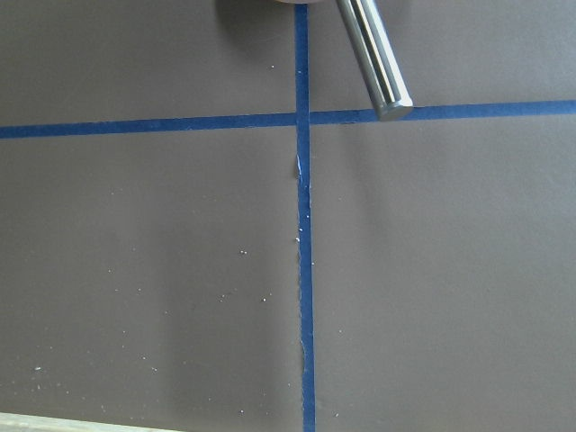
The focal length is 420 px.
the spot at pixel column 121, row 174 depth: 34 cm
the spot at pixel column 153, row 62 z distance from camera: 33 cm
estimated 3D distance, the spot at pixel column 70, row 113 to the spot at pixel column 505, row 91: 34 cm
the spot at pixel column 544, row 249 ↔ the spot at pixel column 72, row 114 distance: 39 cm
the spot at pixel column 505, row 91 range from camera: 32 cm
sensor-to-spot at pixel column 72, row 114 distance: 34 cm
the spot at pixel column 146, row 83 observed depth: 33 cm
